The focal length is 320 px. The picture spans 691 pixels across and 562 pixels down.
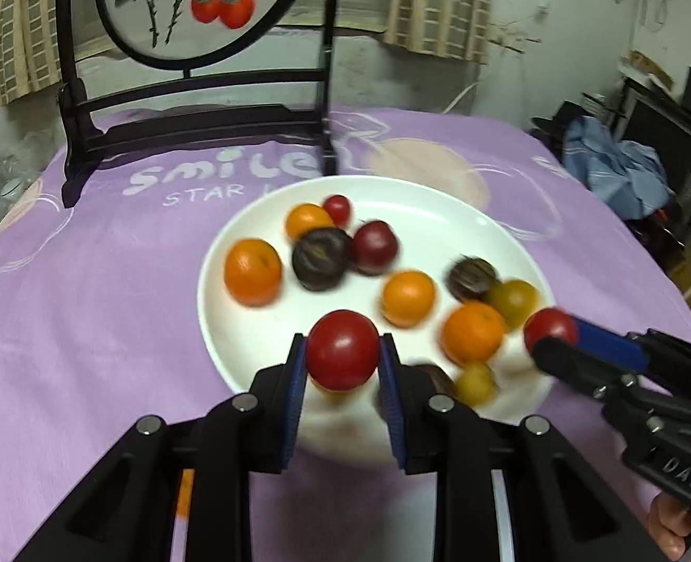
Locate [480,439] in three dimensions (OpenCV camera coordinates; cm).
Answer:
(3.1, 3.7, 6.4)

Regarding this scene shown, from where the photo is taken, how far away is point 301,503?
14.0 centimetres

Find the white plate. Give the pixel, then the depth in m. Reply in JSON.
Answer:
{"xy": [446, 200], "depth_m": 0.291}

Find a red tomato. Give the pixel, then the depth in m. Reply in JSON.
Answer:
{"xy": [343, 349], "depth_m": 0.108}

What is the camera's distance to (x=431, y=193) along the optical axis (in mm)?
295

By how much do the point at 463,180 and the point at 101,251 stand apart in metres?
0.406

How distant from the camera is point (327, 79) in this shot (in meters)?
0.328

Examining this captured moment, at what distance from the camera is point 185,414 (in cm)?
16.3

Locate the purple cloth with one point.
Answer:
(54,321)

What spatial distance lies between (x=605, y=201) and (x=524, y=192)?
2.309 feet

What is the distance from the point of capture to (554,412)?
18.2cm

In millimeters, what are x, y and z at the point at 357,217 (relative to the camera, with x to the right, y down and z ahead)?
(11, -58, 292)

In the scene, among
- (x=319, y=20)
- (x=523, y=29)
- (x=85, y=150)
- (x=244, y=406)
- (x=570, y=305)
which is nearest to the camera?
(x=244, y=406)

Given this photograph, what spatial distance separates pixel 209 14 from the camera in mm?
235

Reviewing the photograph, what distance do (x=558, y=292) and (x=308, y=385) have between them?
0.801 ft

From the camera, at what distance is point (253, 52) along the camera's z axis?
757 mm

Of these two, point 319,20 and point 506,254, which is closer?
point 506,254

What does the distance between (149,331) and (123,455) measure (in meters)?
0.168

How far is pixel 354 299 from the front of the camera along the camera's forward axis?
23.4cm

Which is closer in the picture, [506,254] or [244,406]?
[244,406]
